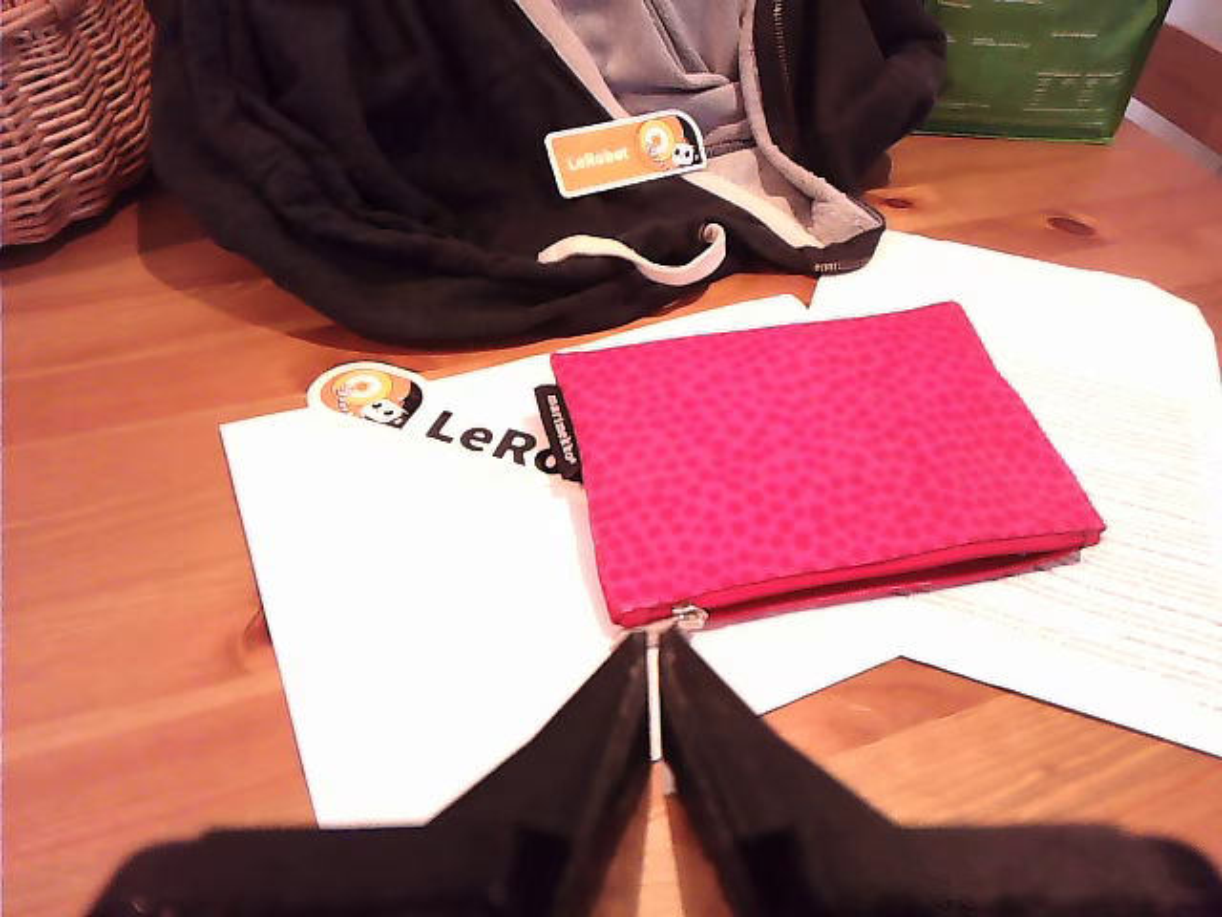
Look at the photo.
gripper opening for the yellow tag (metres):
0.034
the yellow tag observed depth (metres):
0.490
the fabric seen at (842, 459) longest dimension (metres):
0.193
